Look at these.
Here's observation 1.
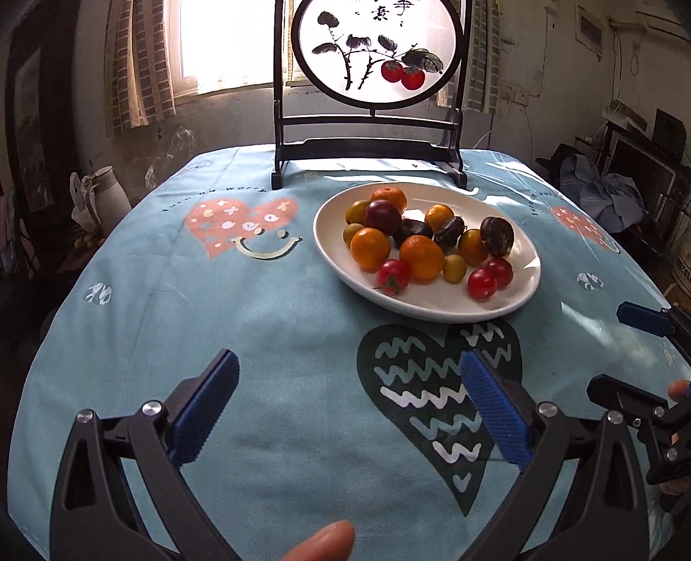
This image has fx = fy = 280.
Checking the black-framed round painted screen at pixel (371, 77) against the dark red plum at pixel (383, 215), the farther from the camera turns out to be the black-framed round painted screen.
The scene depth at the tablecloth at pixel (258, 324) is 22.3 cm.
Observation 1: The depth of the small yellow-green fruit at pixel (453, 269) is 25.4 cm.
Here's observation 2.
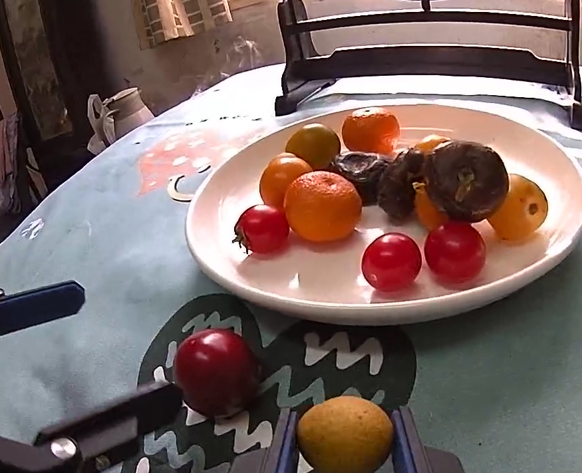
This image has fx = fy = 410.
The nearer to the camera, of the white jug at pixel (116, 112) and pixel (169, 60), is the white jug at pixel (116, 112).
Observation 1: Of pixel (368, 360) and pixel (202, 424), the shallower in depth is pixel (202, 424).
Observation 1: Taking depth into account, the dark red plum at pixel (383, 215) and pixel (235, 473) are 25.9 cm apart.
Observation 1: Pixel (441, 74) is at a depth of 37.0 cm.
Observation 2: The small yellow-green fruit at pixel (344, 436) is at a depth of 9.7 cm.
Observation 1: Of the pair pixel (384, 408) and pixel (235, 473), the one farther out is pixel (384, 408).
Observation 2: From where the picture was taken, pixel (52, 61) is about 132.6 cm away.
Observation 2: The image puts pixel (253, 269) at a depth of 23.6 cm.
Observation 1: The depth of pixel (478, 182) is 48.2 cm.
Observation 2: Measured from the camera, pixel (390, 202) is 23.2 cm away.
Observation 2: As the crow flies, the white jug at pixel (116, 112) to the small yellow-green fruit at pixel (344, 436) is 112.4 cm.
